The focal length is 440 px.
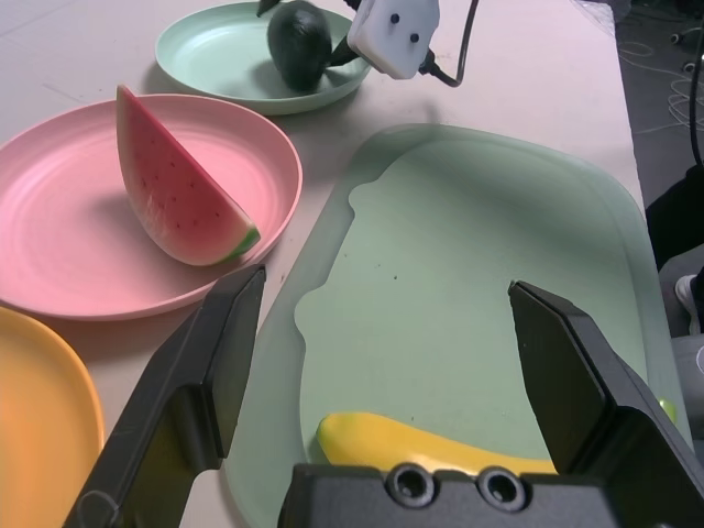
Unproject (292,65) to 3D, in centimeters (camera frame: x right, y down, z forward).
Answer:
(-5.1, -17.0, 36.7)

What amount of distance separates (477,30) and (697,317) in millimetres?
1087

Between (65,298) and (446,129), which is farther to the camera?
(446,129)

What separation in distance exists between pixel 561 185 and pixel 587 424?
0.287m

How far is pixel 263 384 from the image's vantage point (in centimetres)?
21.8

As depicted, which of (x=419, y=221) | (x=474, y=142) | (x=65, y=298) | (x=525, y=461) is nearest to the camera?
(x=525, y=461)

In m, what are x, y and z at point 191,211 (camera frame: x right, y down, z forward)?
(-0.084, -0.029, 0.227)

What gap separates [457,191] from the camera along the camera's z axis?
0.320 metres

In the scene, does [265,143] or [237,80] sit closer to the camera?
[265,143]

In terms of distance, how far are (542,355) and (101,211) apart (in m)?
0.278

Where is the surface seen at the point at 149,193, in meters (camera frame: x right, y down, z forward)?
(-0.113, -0.041, 0.241)

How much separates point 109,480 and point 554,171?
0.357 meters

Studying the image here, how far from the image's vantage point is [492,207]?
311 millimetres

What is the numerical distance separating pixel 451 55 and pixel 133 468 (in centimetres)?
49.9

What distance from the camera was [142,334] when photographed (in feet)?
0.763

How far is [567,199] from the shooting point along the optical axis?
32.0 centimetres

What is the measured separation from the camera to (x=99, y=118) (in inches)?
12.63

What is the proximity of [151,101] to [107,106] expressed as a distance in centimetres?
3.1

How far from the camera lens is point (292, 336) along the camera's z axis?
0.778 feet

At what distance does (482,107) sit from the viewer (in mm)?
403

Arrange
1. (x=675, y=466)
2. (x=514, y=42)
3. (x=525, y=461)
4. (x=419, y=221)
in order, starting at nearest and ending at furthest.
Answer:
(x=675, y=466), (x=525, y=461), (x=419, y=221), (x=514, y=42)

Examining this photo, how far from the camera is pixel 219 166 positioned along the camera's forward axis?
0.319m
